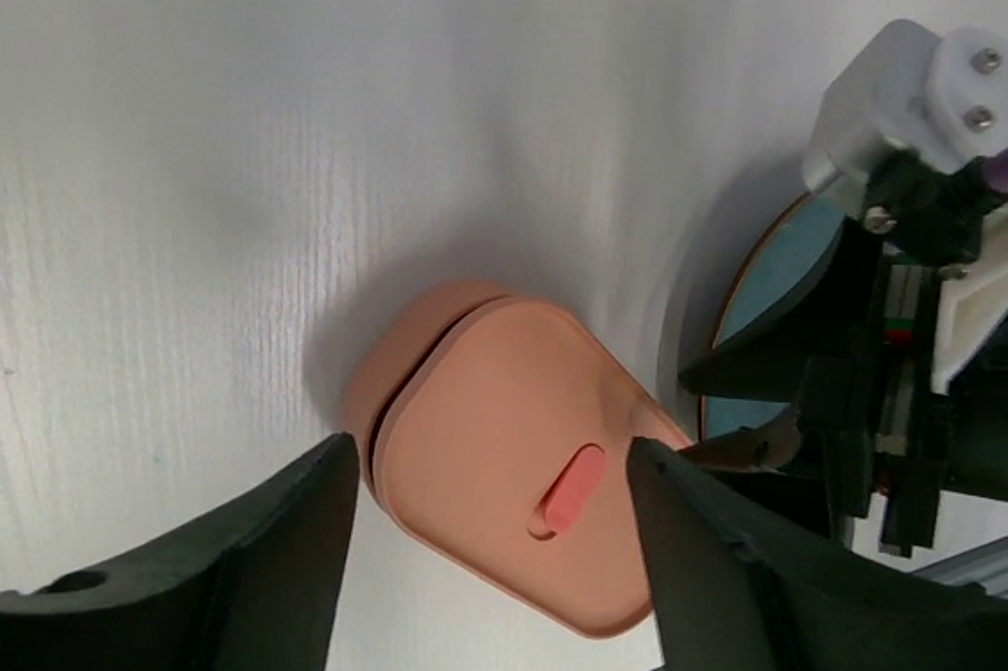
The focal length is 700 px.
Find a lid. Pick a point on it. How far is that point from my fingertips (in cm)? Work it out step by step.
Where the fingertips would meet: at (496, 449), depth ≈ 14.9 cm
Lid: at (495, 460), depth ≈ 27.1 cm
Ahead = object depth - fingertip depth = 27.1 - 14.9 = 12.2 cm
Right of the fingertips ≈ -0.2 cm
Down from the fingertips ≈ 2.0 cm
Distance = √(ahead² + right² + down²) = √(12.2² + (-0.2)² + 2.0²) = 12.4 cm
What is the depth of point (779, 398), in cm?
27.9
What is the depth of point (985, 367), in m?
0.192
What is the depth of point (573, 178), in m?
0.304
